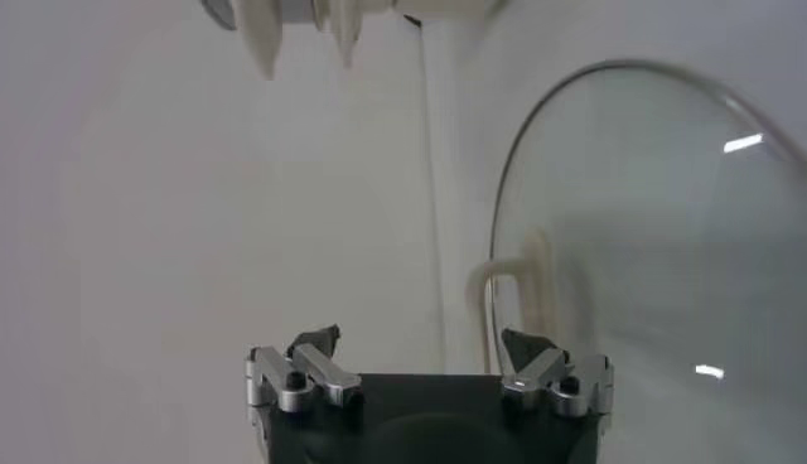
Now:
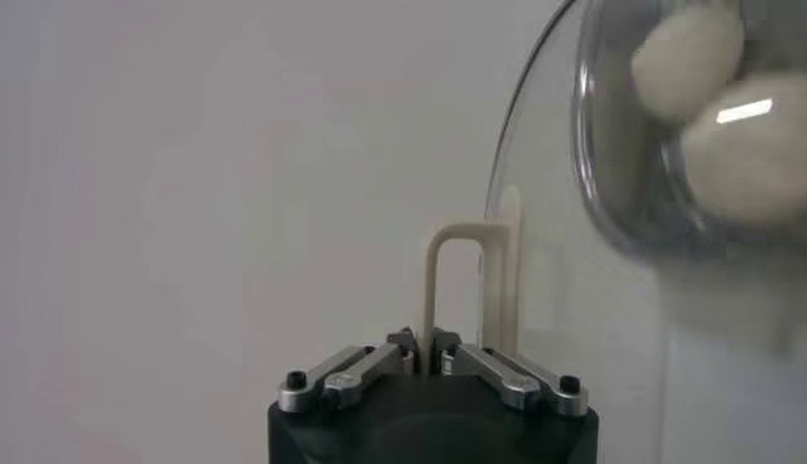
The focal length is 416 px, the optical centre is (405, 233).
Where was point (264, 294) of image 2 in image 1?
[47, 210]
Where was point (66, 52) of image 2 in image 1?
out of view
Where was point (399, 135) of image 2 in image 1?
[157, 40]
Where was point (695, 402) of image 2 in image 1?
[444, 226]
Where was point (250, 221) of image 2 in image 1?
[19, 142]
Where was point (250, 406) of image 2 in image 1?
[52, 322]
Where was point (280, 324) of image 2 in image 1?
[69, 236]
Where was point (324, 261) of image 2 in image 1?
[104, 168]
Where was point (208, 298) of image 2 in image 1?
out of view
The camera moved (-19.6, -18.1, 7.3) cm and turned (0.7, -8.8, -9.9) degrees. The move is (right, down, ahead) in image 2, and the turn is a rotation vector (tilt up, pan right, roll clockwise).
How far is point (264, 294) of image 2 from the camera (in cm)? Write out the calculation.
Match in image 1: (47, 210)
Lens distortion: small
With the camera's turn undone = (47, 210) rotated by (-0.7, 8.8, 9.9) degrees = (154, 168)
Parallax in y = 168 - 294 = -126 px
Pixels from centre = 168 - 233 = -65 px
Depth = (focal length × move down - pixels from centre × move ahead) / parallax = (416 × (-18.1) - (-65) × 7.3) / (-126) = (-7529.6 - (-474.5)) / (-126) = -7055.1 / (-126) = 56.0 cm
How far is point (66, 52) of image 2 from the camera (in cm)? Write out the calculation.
Match in image 1: out of view, so can't triangulate
Estimated depth ≈ 61.5 cm
